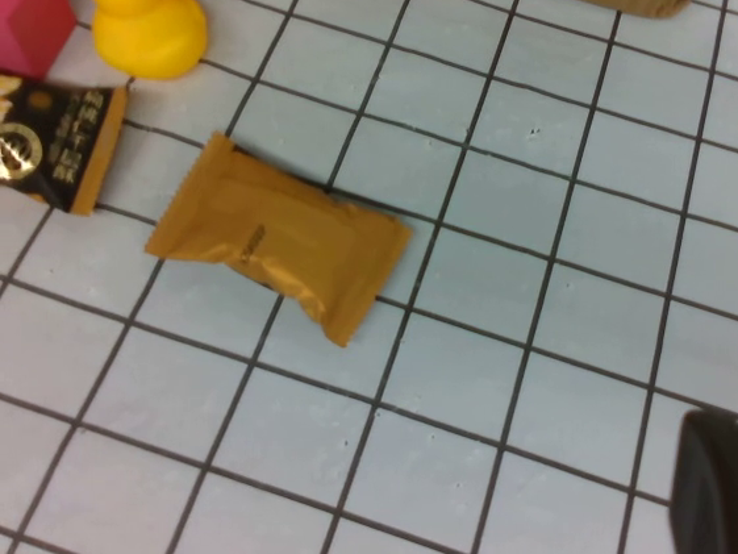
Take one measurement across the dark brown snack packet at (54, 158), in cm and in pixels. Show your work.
Physical span ~ 4.9 cm
Edges: (49, 203), (63, 86)
Span in the image = sqrt((63 - 49)**2 + (203 - 86)**2) = 118 px
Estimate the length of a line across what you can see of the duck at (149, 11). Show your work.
Physical span ~ 4.3 cm
Edges: (93, 17), (201, 6)
Span in the image = sqrt((201 - 93)**2 + (17 - 6)**2) = 109 px
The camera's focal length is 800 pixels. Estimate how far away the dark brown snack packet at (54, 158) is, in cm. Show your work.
Distance = focal length * physical span / span in the image = 800 * 4.9 / 118 = 33.2 cm
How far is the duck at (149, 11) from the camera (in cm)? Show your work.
Distance = focal length * physical span / span in the image = 800 * 4.3 / 109 = 31.6 cm
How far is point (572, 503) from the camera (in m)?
0.28
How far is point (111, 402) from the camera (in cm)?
28.6
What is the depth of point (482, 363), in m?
0.30
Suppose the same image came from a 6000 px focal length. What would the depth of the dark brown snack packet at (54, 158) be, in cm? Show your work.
Distance = focal length * physical span / span in the image = 6000 * 4.9 / 118 = 249.2 cm
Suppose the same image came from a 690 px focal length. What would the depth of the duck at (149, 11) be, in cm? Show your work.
Distance = focal length * physical span / span in the image = 690 * 4.3 / 109 = 27.2 cm
